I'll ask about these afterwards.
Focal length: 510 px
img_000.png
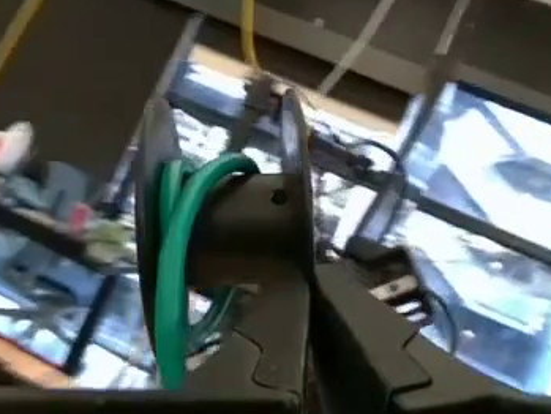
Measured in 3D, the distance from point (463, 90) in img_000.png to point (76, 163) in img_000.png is 2.55 meters.
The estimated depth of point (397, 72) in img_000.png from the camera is 3.27 meters.
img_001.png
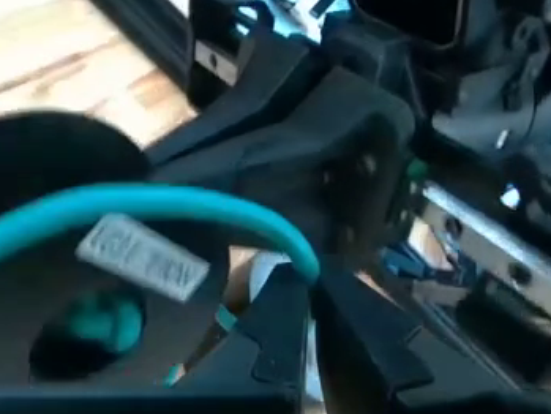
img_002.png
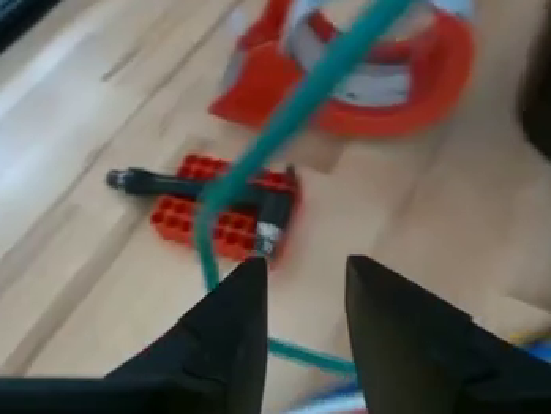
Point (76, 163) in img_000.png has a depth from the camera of 3.31 meters.
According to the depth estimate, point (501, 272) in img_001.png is 0.13 meters from the camera.
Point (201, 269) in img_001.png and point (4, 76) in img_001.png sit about 0.31 meters from each other.
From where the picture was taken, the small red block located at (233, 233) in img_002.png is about 0.23 meters away.
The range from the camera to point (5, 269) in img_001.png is 0.08 meters.
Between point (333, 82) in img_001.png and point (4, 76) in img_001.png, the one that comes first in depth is point (333, 82) in img_001.png.
